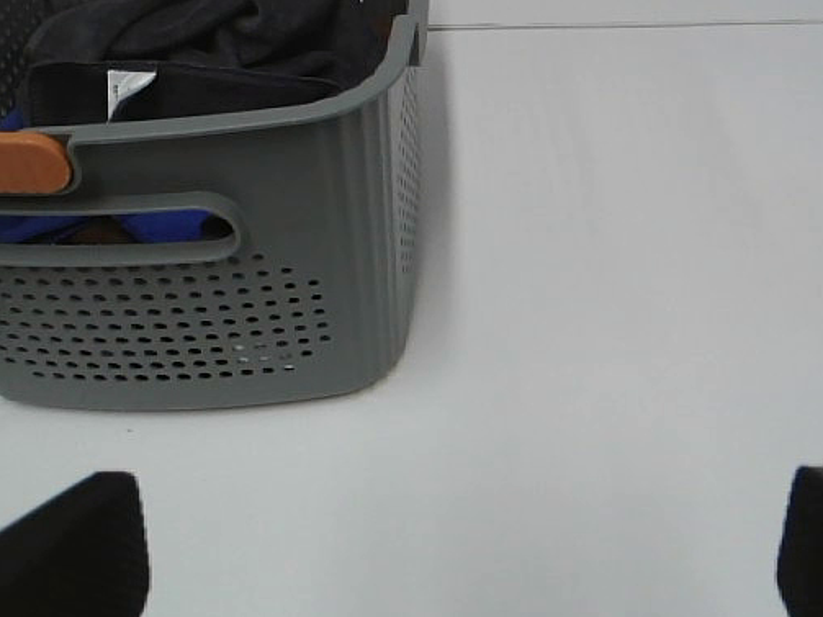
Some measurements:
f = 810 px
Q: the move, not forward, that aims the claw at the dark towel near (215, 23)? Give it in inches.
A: Slide 5.6 in left and 2.5 in up.
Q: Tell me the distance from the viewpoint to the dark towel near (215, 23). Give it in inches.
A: About 19.0 in from the camera.
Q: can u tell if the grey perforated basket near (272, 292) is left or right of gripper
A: Hmm, left.
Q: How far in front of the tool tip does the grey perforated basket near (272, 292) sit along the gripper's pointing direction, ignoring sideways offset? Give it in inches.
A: 9.6 in from the fingertips.
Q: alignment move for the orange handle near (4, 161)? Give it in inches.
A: Adjust 6.3 in left and 0.8 in up.
